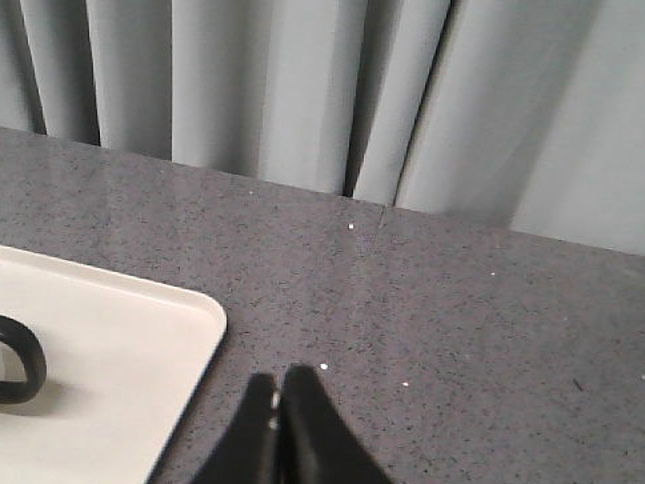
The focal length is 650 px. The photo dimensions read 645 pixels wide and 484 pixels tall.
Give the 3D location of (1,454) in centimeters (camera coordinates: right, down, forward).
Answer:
(-18.8, 12.4, 37.6)

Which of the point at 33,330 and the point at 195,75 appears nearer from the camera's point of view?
the point at 33,330

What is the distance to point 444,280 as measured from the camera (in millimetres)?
566

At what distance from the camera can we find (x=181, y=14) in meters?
0.596

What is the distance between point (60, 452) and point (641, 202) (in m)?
0.523

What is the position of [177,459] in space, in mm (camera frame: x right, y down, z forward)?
(-87, 130, 390)

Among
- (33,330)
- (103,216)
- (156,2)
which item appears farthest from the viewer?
(156,2)

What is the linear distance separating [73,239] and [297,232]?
19.7cm

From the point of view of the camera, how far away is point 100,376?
432 millimetres

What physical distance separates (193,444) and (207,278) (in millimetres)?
165

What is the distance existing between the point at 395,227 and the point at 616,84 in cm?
22.2

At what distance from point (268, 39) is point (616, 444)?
436 millimetres

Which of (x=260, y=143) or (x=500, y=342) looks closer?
(x=500, y=342)

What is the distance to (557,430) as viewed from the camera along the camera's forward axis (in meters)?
0.447

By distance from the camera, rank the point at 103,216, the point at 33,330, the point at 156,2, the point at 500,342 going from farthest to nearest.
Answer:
the point at 156,2 → the point at 103,216 → the point at 500,342 → the point at 33,330

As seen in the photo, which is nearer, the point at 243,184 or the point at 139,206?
the point at 139,206

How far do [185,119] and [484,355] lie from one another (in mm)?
369

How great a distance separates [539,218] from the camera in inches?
26.68

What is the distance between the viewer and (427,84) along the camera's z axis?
595 millimetres

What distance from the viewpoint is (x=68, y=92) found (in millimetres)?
689

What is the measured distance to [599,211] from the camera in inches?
25.23

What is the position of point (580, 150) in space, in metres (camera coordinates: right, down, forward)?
(0.236, -0.085, 0.625)

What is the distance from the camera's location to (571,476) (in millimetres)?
418
